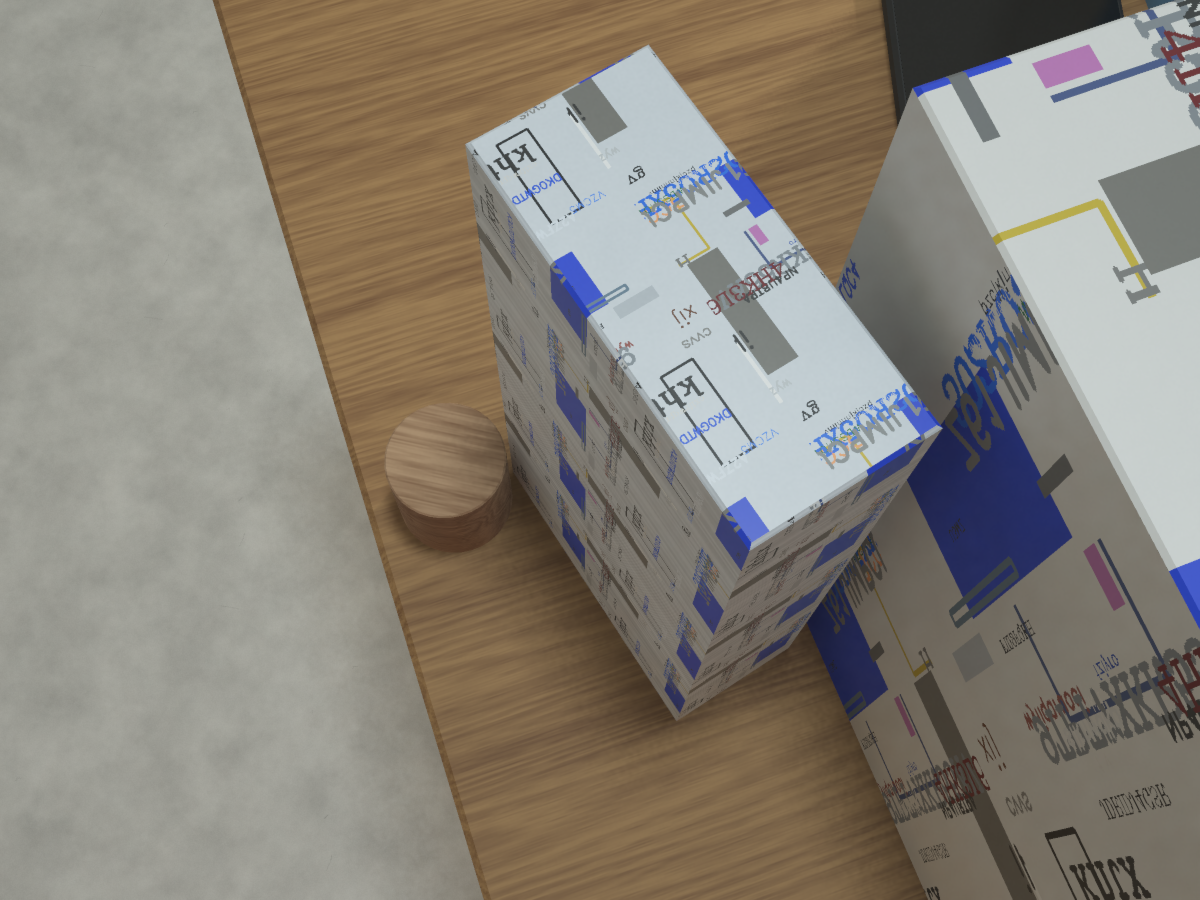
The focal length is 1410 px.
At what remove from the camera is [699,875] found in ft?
1.226

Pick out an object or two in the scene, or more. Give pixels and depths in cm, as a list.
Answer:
- cylinder (449, 476): 37.2 cm

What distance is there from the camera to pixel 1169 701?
199mm

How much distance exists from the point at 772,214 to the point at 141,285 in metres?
1.220

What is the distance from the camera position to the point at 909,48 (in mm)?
450

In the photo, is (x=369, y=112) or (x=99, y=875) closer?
(x=369, y=112)

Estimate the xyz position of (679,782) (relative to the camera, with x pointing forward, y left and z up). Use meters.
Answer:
(0.382, -0.022, -0.090)

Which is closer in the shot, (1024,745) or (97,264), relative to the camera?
(1024,745)

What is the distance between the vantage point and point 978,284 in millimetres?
212

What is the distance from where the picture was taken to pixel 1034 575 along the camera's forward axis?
230 millimetres

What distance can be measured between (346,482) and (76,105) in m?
0.495

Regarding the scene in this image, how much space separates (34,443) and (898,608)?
1.155 metres

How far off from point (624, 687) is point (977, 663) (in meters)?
0.138

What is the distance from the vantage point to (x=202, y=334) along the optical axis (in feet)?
4.396

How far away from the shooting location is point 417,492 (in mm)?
371

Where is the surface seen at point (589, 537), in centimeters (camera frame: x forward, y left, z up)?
(35.0, 0.3, -2.2)

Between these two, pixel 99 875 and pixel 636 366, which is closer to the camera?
pixel 636 366

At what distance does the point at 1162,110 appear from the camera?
209mm
